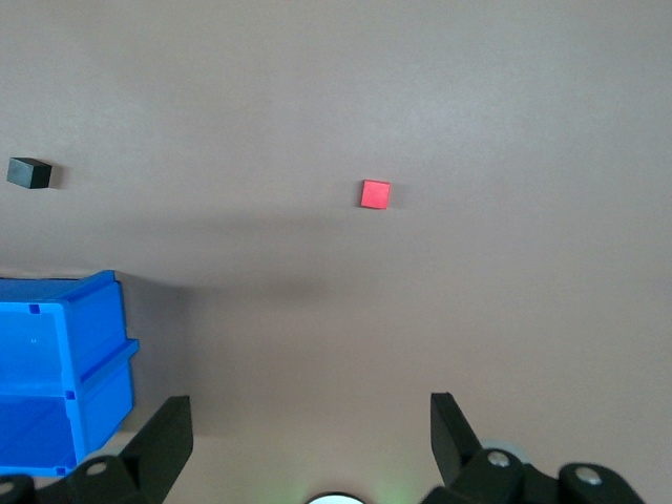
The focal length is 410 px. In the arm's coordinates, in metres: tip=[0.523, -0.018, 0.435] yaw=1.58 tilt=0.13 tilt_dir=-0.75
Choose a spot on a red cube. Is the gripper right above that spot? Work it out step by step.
Red cube: pixel (375, 194)
Going straight down, the gripper lands at: (354, 231)
Gap right in the image ≈ 0.029 m
Gap up in the image ≈ 0.056 m
Image right, in the arm's axes = (cos(yaw), sin(yaw)) = (cos(1.58), sin(1.58)) = (-0.009, 1.000)
Image up, in the arm's axes = (-sin(yaw), cos(yaw)) = (-1.000, -0.009)
Move = gap right × image right + gap up × image up = 0.029 × (-0.009, 1.000) + 0.056 × (-1.000, -0.009) = (-0.056, 0.028) m
Target = tip + move = (0.523, -0.018) + (-0.056, 0.028) = (0.467, 0.010) m
Distance to move = √((-0.056)² + 0.028²) = 0.063 m
Lined up (within 0.02 m)? 0.063 ≥ 0.02, so no
